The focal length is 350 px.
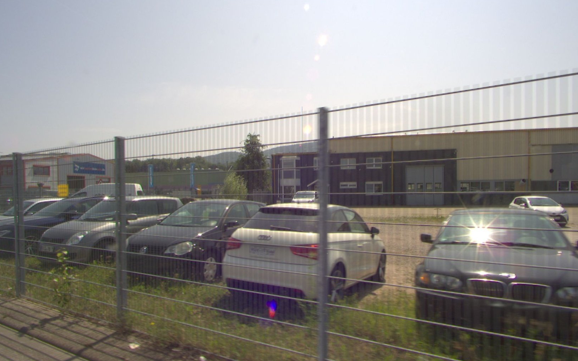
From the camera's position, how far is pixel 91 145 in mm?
4129

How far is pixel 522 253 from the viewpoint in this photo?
3.65 metres

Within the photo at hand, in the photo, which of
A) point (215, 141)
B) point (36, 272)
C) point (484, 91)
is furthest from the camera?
point (36, 272)

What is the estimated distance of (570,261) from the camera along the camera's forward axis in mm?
3480

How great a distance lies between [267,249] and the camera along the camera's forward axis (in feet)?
14.7

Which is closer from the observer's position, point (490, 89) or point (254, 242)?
point (490, 89)

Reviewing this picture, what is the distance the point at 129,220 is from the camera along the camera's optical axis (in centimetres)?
383

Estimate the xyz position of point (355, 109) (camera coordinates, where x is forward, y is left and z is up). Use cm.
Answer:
(250, -47, 49)

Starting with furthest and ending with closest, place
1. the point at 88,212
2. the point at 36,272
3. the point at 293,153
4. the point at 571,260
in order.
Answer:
the point at 293,153
the point at 36,272
the point at 88,212
the point at 571,260

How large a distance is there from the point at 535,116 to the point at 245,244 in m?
3.57

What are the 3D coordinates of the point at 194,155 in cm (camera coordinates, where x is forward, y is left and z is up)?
(328, 89, 22)

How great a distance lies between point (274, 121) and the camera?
2.88m

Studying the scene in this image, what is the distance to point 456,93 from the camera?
2.16 metres

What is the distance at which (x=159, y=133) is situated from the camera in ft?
11.3

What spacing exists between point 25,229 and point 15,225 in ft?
0.89

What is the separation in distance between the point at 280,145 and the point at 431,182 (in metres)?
42.7

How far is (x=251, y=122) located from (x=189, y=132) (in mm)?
688

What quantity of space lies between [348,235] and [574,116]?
3470 millimetres

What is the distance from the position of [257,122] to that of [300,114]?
0.44 meters

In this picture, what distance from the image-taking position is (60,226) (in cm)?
450

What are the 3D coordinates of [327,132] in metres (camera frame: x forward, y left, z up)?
(2.64, -0.29, 0.34)

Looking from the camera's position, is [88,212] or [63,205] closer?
[88,212]

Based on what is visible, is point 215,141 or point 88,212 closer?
point 215,141
